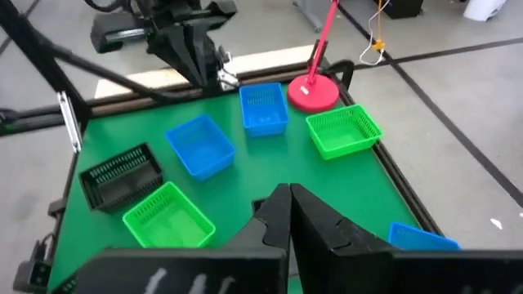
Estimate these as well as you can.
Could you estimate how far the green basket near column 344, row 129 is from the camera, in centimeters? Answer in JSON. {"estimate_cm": 68.6}
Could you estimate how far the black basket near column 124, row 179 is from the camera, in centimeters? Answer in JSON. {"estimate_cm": 61.2}
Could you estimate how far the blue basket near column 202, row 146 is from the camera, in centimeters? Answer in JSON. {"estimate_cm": 66.9}
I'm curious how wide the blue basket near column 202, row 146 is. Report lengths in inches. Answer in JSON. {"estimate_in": 4.8}
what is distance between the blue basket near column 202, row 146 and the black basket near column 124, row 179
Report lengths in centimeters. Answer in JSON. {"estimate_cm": 19.3}
